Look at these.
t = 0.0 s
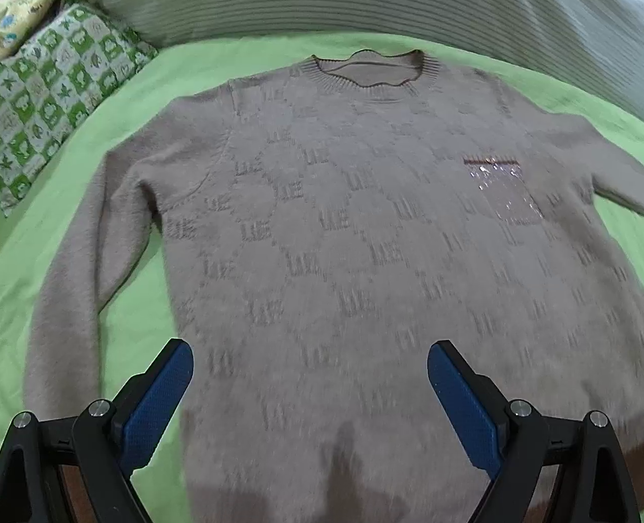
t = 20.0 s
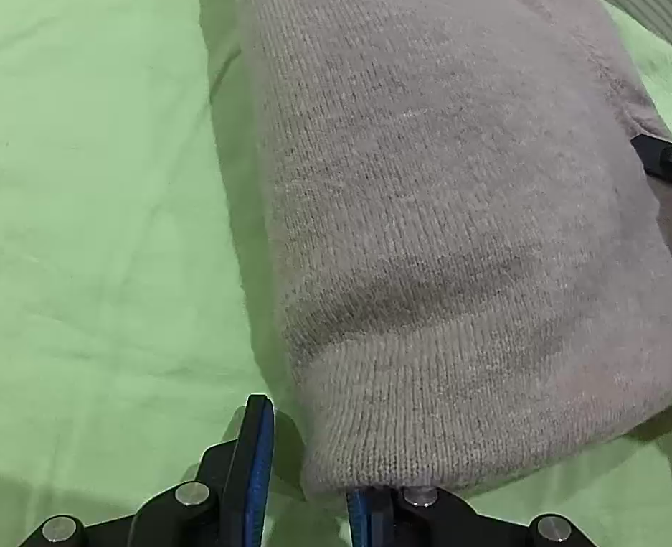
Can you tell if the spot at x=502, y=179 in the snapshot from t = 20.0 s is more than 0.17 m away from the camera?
No
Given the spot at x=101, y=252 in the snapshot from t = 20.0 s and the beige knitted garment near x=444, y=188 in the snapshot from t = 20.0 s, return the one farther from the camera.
The spot at x=101, y=252 in the snapshot from t = 20.0 s
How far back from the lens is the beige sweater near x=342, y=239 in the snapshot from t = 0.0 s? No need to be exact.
0.24 m
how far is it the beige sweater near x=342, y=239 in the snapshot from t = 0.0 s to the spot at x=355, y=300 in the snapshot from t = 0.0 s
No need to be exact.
0.05 m
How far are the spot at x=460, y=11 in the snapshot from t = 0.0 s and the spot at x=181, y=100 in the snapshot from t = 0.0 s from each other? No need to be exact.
0.37 m
